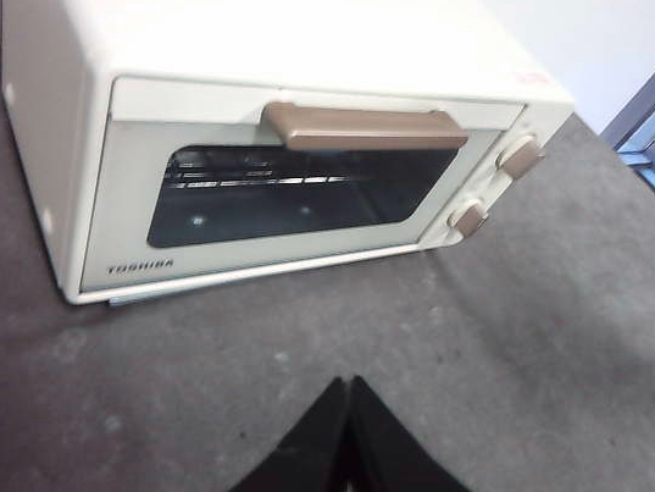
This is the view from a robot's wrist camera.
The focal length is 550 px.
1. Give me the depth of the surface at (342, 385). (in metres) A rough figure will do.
0.12m.
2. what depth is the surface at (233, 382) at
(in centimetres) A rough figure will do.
39cm.
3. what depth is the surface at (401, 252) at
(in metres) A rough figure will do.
0.51m.
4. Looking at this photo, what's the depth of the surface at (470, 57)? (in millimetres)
394mm.
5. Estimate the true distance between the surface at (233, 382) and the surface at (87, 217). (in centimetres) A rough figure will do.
15cm.
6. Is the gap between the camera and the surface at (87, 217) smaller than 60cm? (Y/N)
Y.
